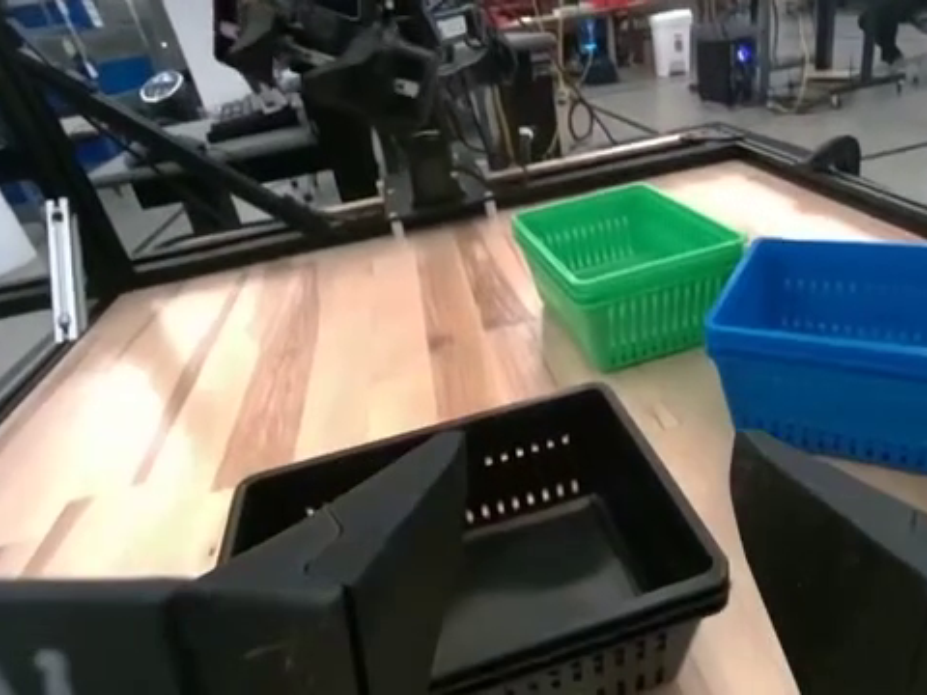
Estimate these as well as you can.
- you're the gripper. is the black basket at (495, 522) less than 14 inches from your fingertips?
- Yes.
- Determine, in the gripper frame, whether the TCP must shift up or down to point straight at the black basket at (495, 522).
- Down.
